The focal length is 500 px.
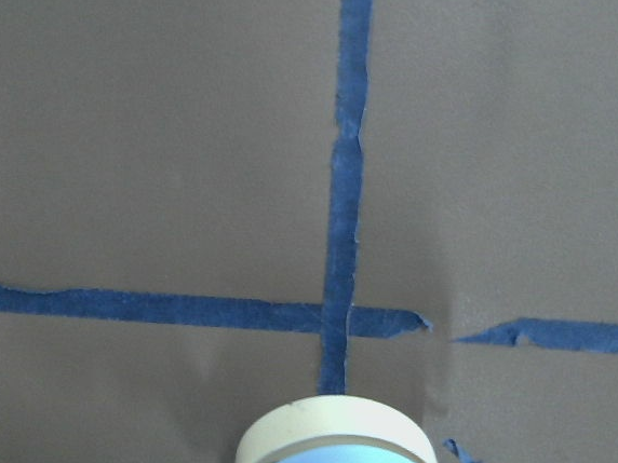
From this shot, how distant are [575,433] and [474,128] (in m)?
0.108

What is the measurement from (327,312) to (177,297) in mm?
49

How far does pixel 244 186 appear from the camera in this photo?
0.160 m

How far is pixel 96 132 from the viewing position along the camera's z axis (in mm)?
158

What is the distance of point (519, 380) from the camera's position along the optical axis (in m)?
0.169

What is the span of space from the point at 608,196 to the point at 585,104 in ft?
0.101

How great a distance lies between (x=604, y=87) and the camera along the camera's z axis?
0.159 m

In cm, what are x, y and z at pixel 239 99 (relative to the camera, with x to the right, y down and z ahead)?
(-2.2, -4.2, 15.8)

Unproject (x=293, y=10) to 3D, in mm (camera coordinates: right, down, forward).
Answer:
(-5, -69, 155)

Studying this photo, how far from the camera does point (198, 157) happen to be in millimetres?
159

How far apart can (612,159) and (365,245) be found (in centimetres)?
8.3

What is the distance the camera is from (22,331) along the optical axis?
0.165 m

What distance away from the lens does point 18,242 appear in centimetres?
16.2

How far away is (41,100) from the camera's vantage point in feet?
0.515

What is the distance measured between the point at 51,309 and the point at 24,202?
0.036m

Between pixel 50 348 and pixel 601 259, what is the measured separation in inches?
7.21

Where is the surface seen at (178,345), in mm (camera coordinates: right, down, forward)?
(-43, 38, 166)

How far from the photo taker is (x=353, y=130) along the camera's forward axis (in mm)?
159
